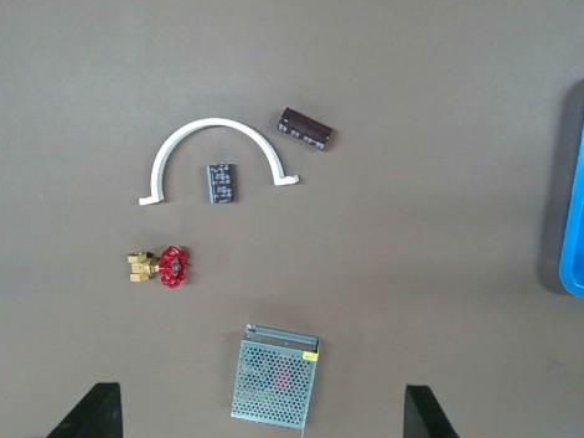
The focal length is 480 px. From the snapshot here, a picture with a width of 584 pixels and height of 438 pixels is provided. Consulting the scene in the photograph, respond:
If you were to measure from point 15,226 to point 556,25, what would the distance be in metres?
0.722

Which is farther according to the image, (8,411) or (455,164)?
(8,411)

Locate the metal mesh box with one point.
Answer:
(278,381)

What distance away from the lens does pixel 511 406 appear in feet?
2.074

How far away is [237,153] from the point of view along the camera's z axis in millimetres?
606

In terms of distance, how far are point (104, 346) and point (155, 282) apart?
0.122 meters

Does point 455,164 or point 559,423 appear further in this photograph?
point 559,423

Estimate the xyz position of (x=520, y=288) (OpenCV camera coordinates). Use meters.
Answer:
(0.290, 0.088, 0.607)

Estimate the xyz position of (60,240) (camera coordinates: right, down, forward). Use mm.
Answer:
(-311, 28, 641)

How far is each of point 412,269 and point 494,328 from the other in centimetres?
13.3

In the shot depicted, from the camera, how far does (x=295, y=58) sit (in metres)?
0.584

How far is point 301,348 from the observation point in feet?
2.026

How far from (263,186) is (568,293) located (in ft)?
1.346

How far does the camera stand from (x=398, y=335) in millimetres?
628

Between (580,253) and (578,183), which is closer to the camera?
(578,183)

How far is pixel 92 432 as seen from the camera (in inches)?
5.03

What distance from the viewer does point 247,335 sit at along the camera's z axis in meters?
0.628

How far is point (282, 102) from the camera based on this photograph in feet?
1.945
